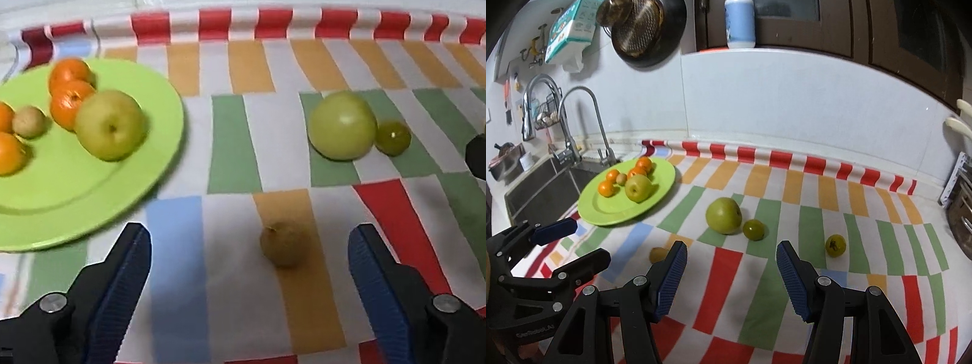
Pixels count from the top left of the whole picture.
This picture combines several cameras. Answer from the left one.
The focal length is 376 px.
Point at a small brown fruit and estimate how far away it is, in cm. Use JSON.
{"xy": [285, 243], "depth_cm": 19.3}
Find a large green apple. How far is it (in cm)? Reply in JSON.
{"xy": [343, 125], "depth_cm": 24.7}
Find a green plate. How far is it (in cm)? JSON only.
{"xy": [51, 206], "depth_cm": 22.2}
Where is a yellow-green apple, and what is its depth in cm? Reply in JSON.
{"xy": [109, 124], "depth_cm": 23.8}
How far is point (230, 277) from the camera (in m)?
0.198
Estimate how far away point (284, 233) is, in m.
0.196
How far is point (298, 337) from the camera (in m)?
0.170
